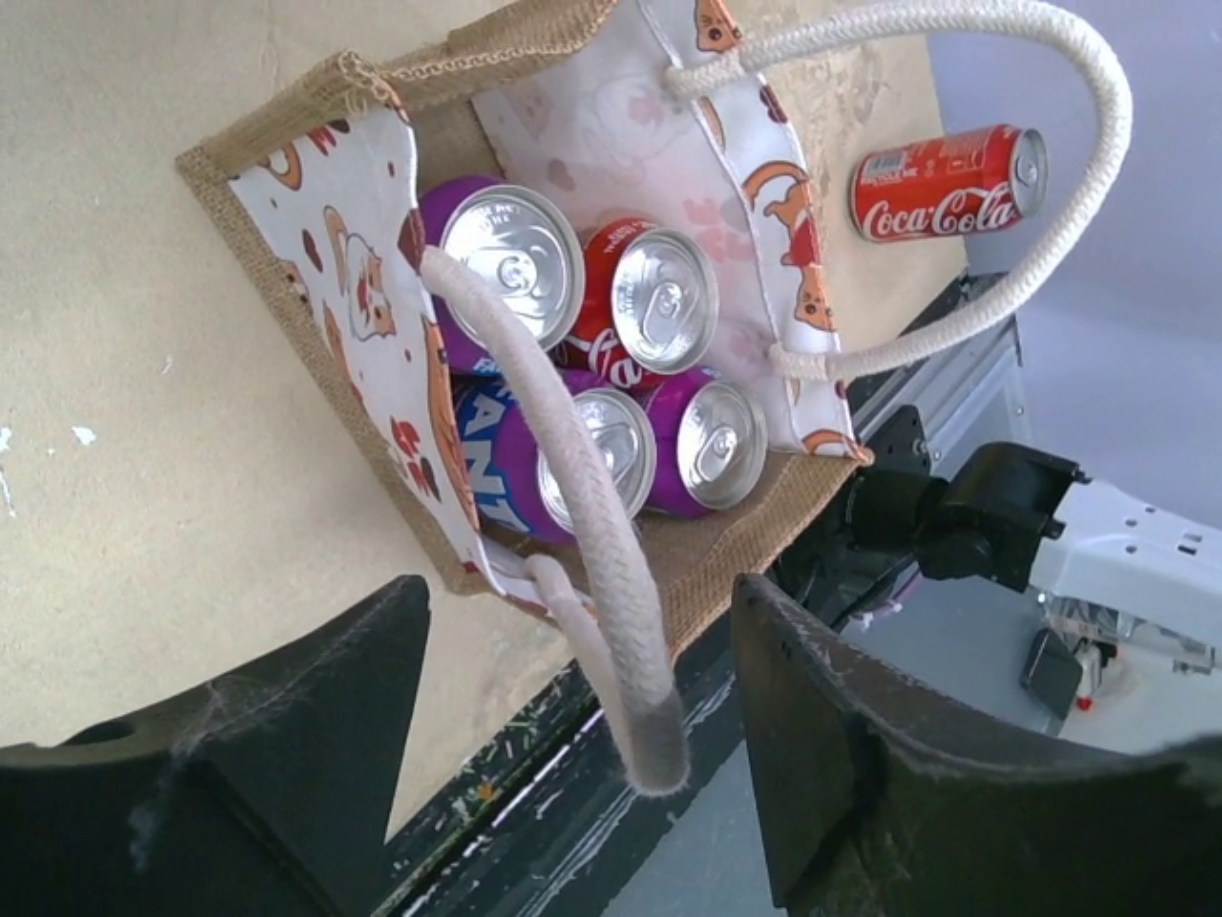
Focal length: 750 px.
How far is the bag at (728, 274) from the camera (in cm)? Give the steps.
Real size ≈ 30.0 cm
Edges: (391, 496), (1095, 33)
Apparent size = √((1095 - 391)² + (496 - 33)²) = 843 px
Depth = focal length × real size / apparent size = 750 × 30.0 / 843 = 26.7 cm
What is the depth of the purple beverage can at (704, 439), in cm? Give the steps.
Real size ≈ 5.9 cm
Edges: (699, 367), (709, 510)
Apparent size = √((709 - 699)² + (510 - 367)²) = 143 px
Depth = focal length × real size / apparent size = 750 × 5.9 / 143 = 30.9 cm
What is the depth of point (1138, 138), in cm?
55.9
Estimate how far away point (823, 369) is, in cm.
29.1
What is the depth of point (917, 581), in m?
0.640
